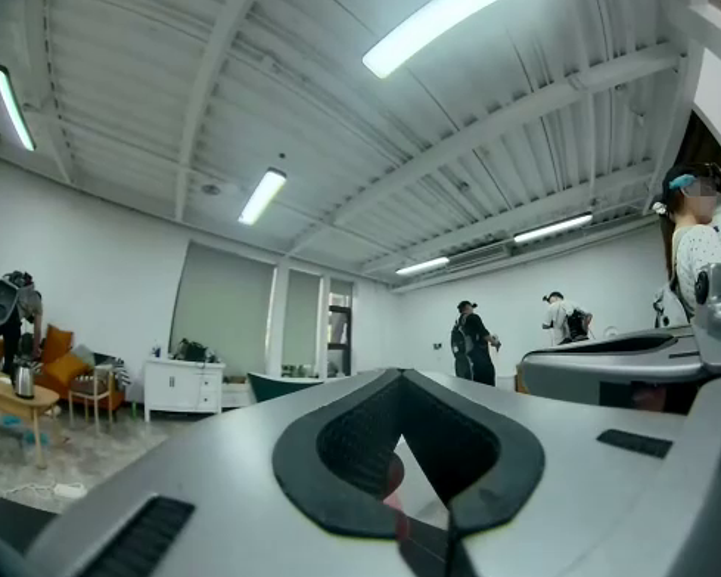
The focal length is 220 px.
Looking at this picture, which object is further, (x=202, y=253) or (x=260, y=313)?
(x=260, y=313)

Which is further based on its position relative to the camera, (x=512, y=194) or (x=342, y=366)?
(x=342, y=366)

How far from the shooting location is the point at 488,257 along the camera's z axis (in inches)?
138.85

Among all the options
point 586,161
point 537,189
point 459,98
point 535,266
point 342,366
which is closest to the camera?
point 459,98

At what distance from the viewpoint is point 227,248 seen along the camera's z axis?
11.630ft

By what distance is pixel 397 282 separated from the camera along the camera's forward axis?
5510 millimetres

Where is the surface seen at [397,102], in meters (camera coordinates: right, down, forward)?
(0.236, -1.435, 1.354)

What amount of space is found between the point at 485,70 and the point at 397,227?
2.518 meters

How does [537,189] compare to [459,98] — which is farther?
[537,189]

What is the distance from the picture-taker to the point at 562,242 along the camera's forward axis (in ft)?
9.571

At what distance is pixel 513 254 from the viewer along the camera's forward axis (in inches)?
142.09

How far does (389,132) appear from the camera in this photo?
1.650m

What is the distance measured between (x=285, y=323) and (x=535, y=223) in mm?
4770

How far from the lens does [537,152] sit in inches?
61.02

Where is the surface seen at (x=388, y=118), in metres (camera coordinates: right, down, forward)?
(0.187, -1.398, 1.514)

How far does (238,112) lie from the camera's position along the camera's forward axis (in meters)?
1.459

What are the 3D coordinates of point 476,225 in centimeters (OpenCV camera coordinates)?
(176.5, -95.2, 298.7)

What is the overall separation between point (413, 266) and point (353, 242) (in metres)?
1.234

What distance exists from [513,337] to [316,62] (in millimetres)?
4891

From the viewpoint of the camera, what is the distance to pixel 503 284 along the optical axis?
12.842 feet

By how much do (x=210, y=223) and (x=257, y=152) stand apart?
181.9 cm

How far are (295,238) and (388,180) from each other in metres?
2.199

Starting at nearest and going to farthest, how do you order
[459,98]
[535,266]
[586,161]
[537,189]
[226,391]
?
[459,98] → [586,161] → [537,189] → [226,391] → [535,266]
